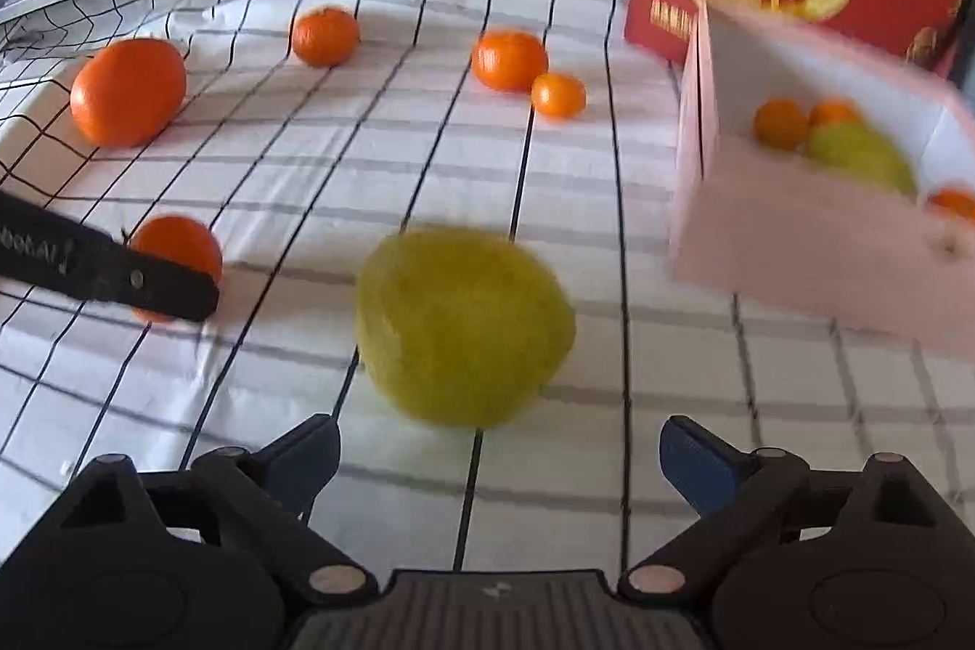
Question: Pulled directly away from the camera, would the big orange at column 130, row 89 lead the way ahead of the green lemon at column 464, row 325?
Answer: yes

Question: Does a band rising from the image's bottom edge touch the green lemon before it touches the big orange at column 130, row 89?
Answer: yes

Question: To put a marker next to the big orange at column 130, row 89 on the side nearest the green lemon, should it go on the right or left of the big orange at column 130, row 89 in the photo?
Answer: right

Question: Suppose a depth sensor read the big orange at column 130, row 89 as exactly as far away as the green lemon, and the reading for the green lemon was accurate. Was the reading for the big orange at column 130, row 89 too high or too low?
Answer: too low

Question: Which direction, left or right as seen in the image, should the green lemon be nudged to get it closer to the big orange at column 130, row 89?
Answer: left

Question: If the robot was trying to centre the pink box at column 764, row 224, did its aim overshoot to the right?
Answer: no

